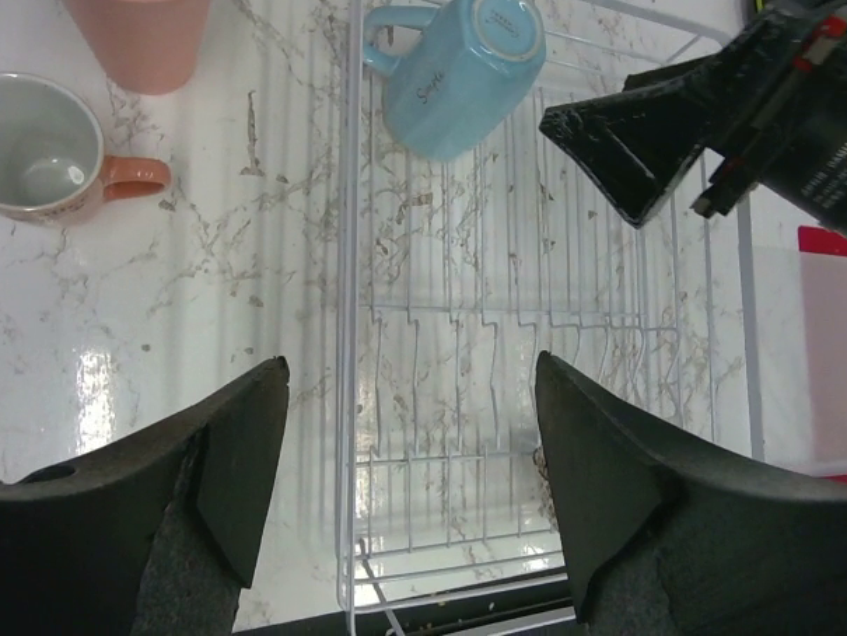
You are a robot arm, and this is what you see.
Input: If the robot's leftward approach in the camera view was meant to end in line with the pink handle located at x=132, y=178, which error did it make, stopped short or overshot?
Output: stopped short
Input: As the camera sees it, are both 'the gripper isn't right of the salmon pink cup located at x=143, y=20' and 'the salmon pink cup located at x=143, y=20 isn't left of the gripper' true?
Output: no
